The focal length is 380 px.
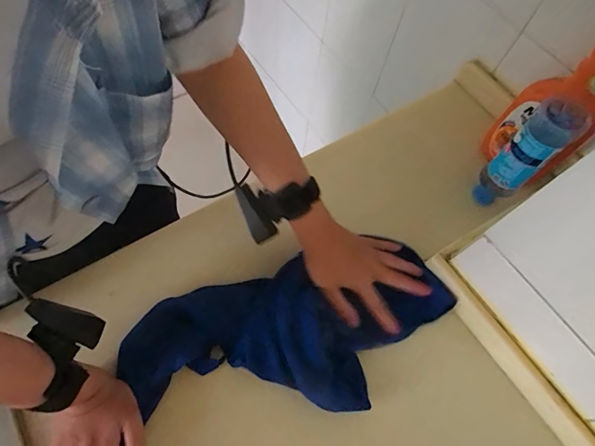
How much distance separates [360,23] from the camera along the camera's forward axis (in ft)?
2.716

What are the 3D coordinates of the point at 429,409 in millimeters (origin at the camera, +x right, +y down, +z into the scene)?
(152, 216, 453)

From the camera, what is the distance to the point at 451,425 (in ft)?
1.455

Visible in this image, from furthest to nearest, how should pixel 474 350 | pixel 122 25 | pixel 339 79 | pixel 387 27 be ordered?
pixel 339 79 → pixel 387 27 → pixel 474 350 → pixel 122 25

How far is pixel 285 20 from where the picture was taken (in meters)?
1.023

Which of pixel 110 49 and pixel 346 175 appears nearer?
pixel 110 49

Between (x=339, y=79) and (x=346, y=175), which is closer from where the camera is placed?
(x=346, y=175)

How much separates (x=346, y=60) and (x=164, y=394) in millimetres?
795

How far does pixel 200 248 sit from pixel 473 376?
0.359m

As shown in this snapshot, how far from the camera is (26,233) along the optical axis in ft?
1.190

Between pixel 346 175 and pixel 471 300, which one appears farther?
pixel 346 175

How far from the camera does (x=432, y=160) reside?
0.706 meters

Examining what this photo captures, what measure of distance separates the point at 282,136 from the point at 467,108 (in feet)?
1.303

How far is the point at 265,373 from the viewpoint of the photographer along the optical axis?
16.03 inches

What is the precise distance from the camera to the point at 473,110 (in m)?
0.638

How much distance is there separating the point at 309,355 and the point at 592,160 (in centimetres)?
30.4

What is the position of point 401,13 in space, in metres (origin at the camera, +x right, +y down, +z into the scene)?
(0.191, -0.388, 0.722)

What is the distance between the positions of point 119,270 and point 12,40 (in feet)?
1.178

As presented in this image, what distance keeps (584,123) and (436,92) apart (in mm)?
313

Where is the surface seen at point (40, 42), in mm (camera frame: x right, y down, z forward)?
(-102, -72, 146)

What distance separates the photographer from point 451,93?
655 mm

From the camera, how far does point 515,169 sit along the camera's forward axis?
1.491 feet

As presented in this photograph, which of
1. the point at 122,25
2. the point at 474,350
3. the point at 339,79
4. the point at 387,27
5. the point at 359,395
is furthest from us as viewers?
the point at 339,79
